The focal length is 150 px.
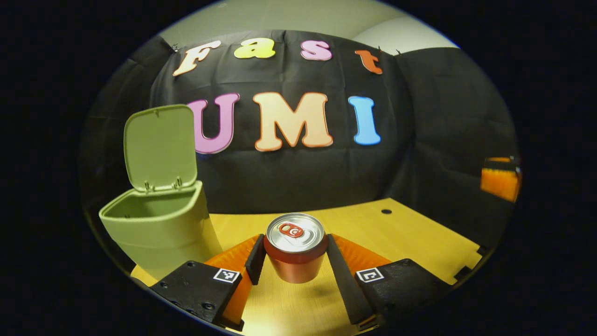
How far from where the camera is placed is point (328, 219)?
23.45 inches

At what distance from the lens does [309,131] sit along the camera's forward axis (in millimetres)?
628

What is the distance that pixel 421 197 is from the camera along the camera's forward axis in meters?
0.630

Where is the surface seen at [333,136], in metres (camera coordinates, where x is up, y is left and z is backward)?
(0.174, -0.158, -0.644)

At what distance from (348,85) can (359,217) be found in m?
0.724

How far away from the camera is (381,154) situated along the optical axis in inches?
26.50

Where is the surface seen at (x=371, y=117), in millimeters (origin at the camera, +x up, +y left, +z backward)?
(297, -361, -635)

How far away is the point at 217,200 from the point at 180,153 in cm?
47.7

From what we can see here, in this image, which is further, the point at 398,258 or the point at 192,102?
the point at 192,102

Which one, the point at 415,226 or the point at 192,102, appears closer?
the point at 415,226

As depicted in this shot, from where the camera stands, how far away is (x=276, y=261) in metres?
0.108

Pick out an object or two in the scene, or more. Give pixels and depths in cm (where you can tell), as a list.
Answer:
- bench [410,238]: 36.0 cm
- garbage bin [161,228]
- pop can [295,247]: 10.8 cm

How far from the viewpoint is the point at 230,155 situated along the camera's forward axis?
610 millimetres

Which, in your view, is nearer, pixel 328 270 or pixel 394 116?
pixel 328 270

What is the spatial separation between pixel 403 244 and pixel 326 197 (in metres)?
0.444

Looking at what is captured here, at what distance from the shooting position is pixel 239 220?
1.944 feet

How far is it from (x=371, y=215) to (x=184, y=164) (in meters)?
0.699

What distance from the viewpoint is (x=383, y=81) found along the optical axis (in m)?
0.619
